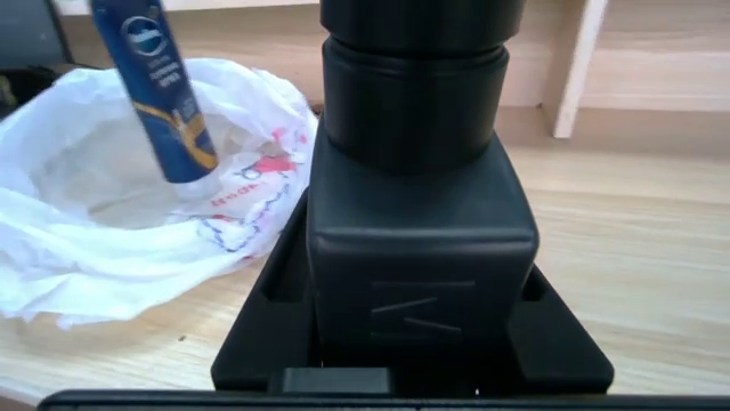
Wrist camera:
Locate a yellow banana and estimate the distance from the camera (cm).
Not in the image

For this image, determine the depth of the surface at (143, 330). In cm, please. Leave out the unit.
26.2

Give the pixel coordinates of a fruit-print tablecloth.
Not found

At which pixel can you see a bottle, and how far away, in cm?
(162, 96), 32.3 cm

